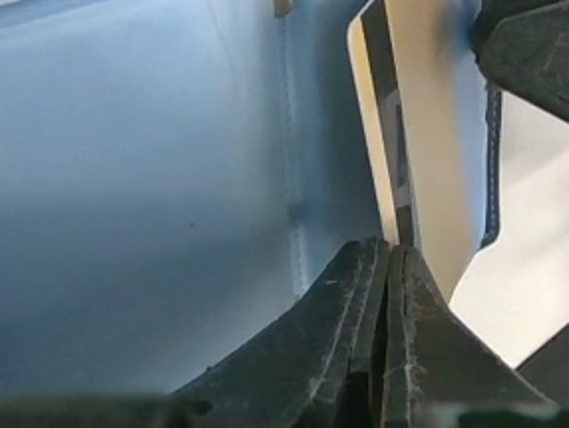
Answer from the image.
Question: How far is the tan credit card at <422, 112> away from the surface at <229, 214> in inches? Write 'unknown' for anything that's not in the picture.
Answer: 2.0 inches.

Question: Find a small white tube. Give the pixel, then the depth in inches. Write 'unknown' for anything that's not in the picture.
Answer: unknown

